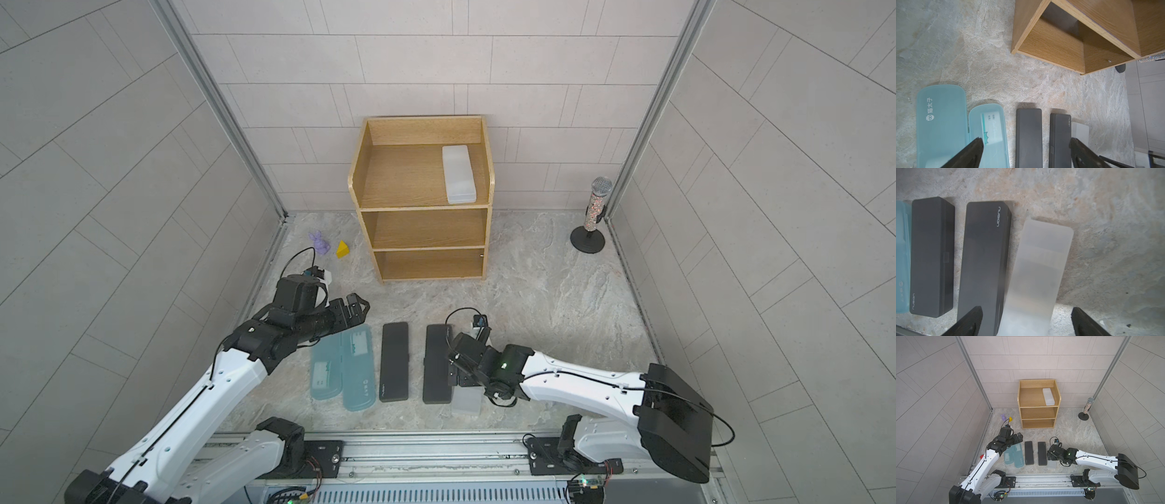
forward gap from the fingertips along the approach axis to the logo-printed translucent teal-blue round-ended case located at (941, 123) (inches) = 2.5
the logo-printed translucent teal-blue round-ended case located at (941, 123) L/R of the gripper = left
